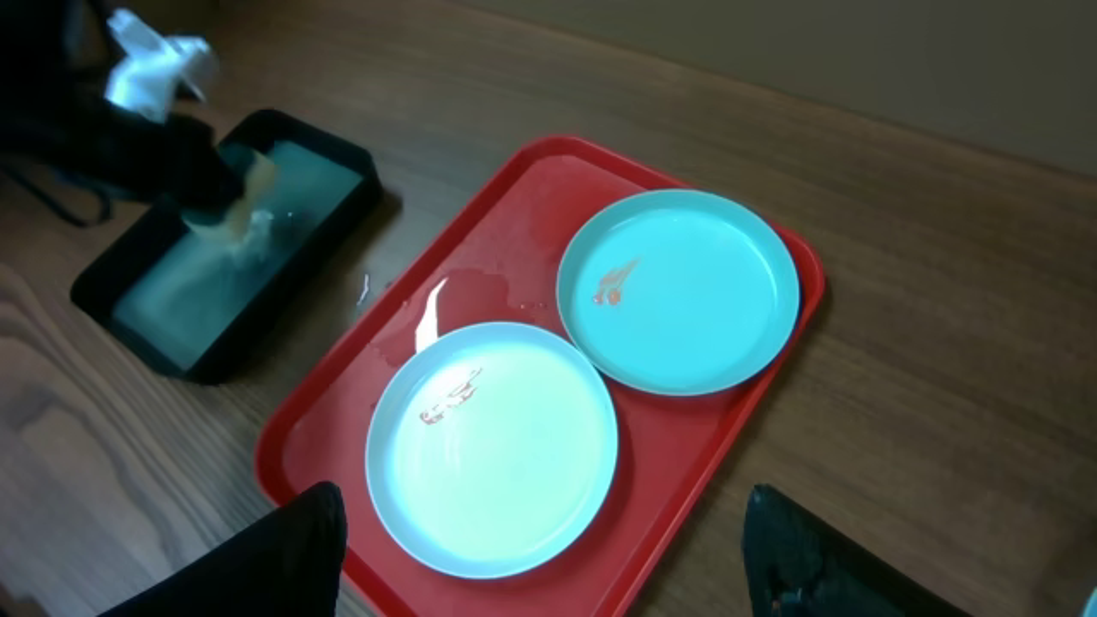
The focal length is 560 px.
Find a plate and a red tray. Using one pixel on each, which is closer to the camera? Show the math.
Plate: pixel (492, 425), depth ≈ 41.9 cm
Red tray: pixel (497, 251), depth ≈ 49.9 cm
Depths: 41.9 < 49.9
Closer: plate
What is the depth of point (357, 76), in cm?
65.7
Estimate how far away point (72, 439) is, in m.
0.48
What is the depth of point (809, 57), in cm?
49.2
